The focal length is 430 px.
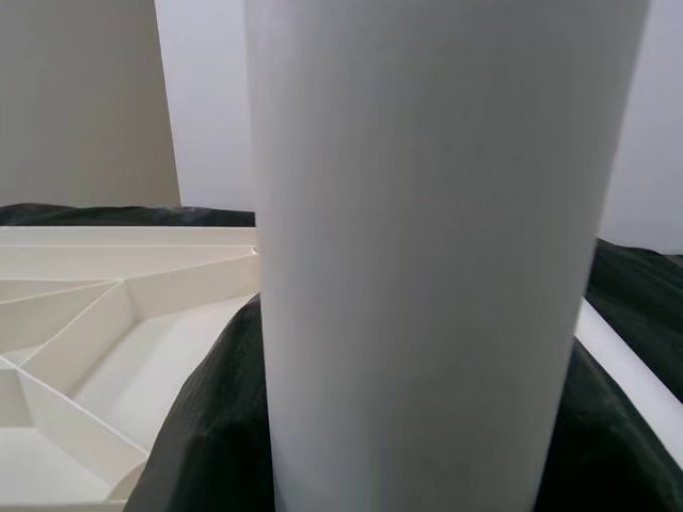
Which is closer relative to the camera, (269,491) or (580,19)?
(580,19)

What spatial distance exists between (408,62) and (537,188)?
19 mm

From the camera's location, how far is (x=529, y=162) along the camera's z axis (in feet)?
0.14

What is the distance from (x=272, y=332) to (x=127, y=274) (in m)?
0.32

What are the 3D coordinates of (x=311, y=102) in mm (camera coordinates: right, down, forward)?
(-3, -15, 45)

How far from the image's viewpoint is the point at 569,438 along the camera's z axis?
61 mm

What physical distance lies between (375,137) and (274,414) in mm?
39

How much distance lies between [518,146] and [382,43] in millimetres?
17

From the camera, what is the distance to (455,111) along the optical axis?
42 mm

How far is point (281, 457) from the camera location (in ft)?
0.20

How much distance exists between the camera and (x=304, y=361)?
53mm

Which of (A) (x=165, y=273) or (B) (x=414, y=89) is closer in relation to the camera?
(B) (x=414, y=89)

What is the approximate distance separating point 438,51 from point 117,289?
0.29 m

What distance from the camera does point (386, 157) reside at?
4.4 centimetres

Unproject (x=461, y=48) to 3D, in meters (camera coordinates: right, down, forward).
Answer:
(0.011, -0.019, 0.040)

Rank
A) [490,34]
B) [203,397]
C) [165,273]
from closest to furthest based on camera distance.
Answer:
[490,34], [203,397], [165,273]

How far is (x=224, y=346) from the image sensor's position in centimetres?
6.8

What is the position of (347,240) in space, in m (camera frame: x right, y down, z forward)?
(0.001, -0.001, 0.048)

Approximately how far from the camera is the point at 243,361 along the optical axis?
65mm

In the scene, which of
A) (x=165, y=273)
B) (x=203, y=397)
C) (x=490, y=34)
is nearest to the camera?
(x=490, y=34)

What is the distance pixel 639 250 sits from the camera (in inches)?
16.94

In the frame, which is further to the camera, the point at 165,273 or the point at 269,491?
the point at 165,273
